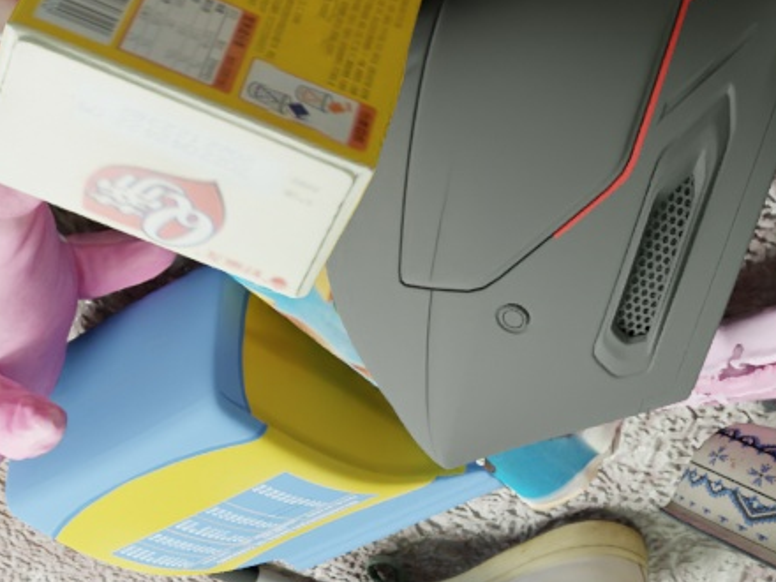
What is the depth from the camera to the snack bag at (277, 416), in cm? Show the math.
Edge pixels: (6, 494), (499, 485)
Physical size across the line of sight ≈ 25.3 cm
Size in pixels = √((499 - 6)² + (494 - 485)²) = 493 px
Focal length ≈ 1620 px
Depth = focal length · physical size / size in pixels = 1620 · 25.3 / 493 = 83.1 cm
